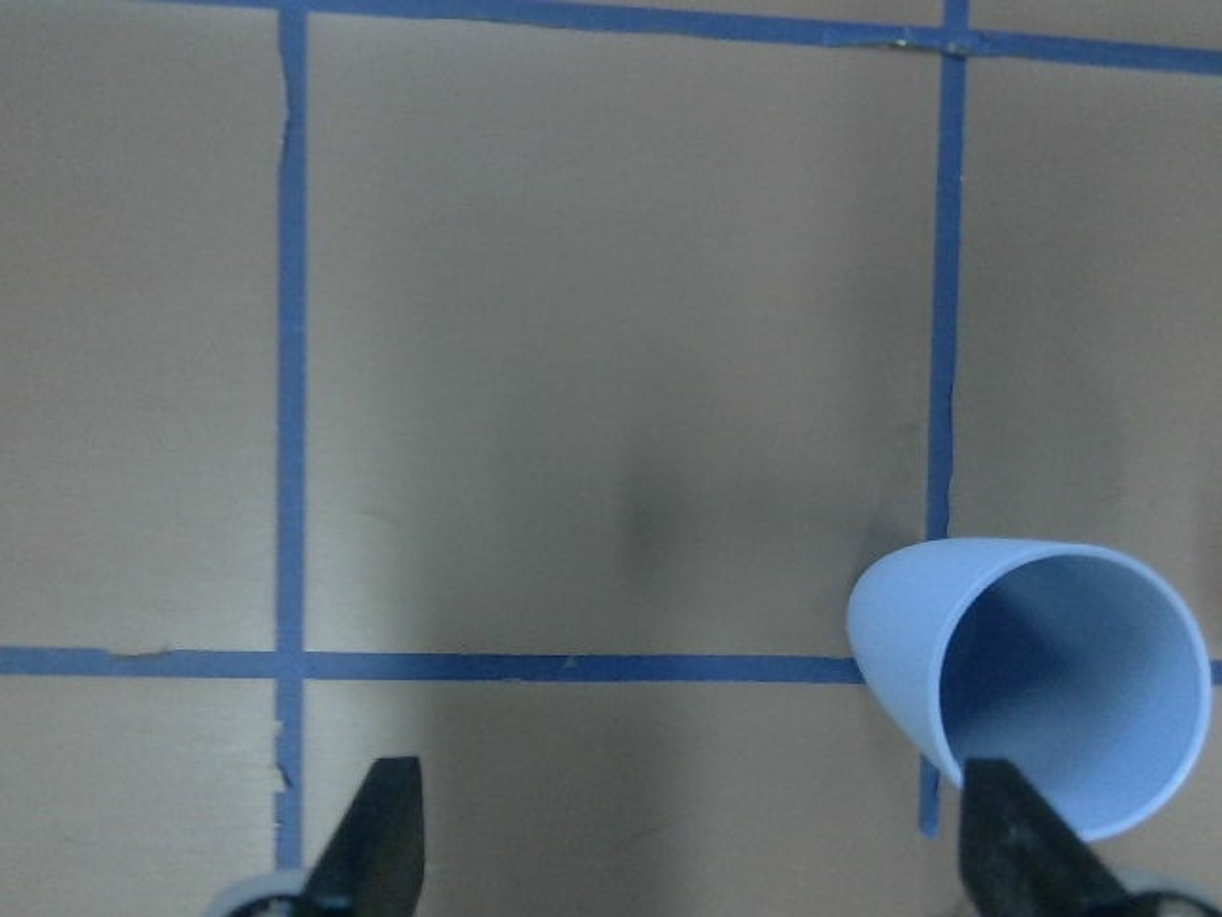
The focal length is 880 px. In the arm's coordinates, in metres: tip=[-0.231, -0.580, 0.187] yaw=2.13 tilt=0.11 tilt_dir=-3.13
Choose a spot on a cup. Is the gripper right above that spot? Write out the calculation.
Cup: pixel (1054, 658)
Where the gripper would land: (620, 601)
Error right in the picture: about 0.170 m
Error up in the picture: about -0.023 m
Picture right, in the arm's axes = (cos(yaw), sin(yaw)) = (cos(2.13), sin(2.13)) = (-0.531, 0.848)
Picture up, in the arm's axes = (-sin(yaw), cos(yaw)) = (-0.848, -0.531)
Move = error right * picture right + error up * picture up = 0.170 * (-0.531, 0.848) + (-0.023) * (-0.848, -0.531) = (-0.071, 0.156) m
Goal = tip + move = (-0.231, -0.580) + (-0.071, 0.156) = (-0.302, -0.424) m
Length of the move = sqrt((-0.071)^2 + 0.156^2) = 0.171 m
Lined up (within 0.02 m)? 0.171 >= 0.02, so no
